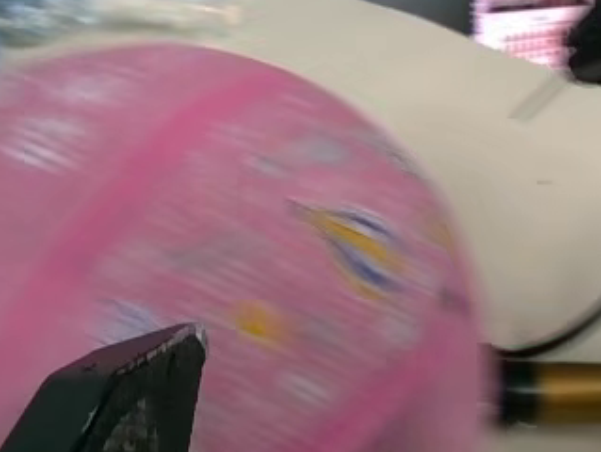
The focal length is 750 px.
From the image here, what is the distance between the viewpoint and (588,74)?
0.826 feet

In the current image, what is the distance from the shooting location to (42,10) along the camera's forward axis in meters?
0.582

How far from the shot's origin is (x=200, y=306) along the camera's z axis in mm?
145

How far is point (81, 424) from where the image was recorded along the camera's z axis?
0.070 meters

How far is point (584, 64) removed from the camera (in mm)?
253

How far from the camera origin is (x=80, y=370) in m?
0.080
